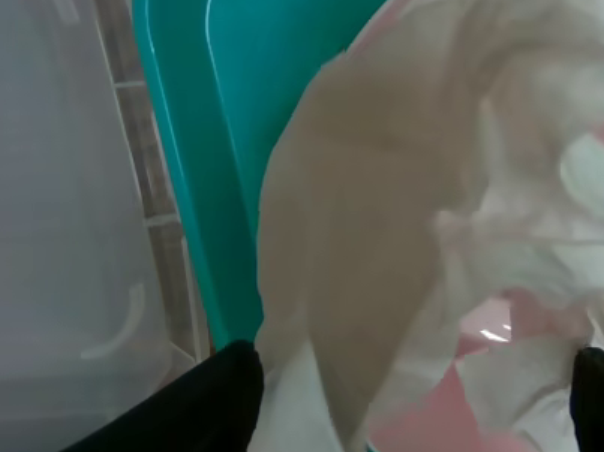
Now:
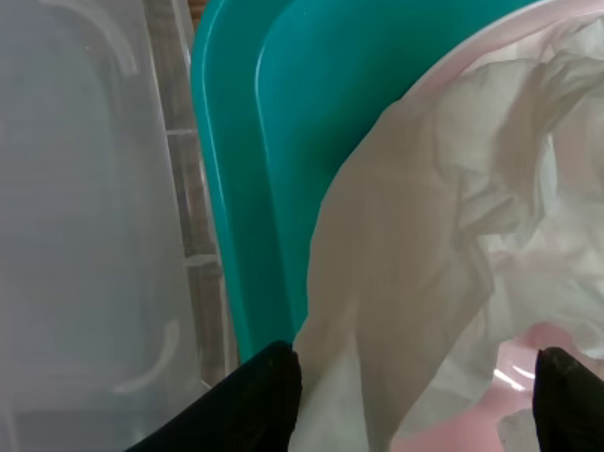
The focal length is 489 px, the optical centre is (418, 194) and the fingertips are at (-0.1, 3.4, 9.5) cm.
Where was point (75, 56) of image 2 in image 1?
[11, 3]
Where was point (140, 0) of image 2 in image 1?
out of view
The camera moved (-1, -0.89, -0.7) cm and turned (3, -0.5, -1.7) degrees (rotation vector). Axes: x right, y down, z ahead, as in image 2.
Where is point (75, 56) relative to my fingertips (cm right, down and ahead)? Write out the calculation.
Match in image 1: (11, 3)
Lens distortion: small
With the camera's turn undone = (11, 3) rotated by (-3, 0.5, 1.7) degrees = (31, 22)
Shift in x = 31 - 75 = -44 px
Pixels from centre = 31 - 418 = -387 px
Depth = (focal length · move right - pixels from centre · move ahead) / shift = (489 · (-1) - (-387) · (-0.7)) / (-44) = (-489 - 270.9) / (-44) = -759.9 / (-44) = 17.3 cm
Right of the camera ≈ -12.3 cm
Down from the camera ≈ -5.0 cm
Offset = (right, down, depth) - fingertips = (-12.3, -5.0, 17.3) - (-0.1, 3.4, 9.5) = (-12.2, -8.4, 7.8) cm
Would the fingertips close on that exact spot? no
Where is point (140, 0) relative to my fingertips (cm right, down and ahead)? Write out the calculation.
Match in image 1: out of view, so can't triangulate
Depth ≈ 16.3 cm
Right of the camera ≈ -9.4 cm
Down from the camera ≈ -6.6 cm
Offset = (right, down, depth) - fingertips = (-9.4, -6.6, 16.3) - (-0.1, 3.4, 9.5) = (-9.3, -10.0, 6.8) cm
Would the fingertips close on that exact spot? no
